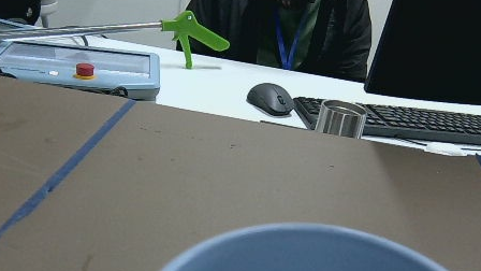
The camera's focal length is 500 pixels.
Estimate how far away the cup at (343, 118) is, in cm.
58.7
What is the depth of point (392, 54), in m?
0.595
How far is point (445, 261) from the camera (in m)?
0.367
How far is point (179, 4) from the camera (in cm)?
232.2
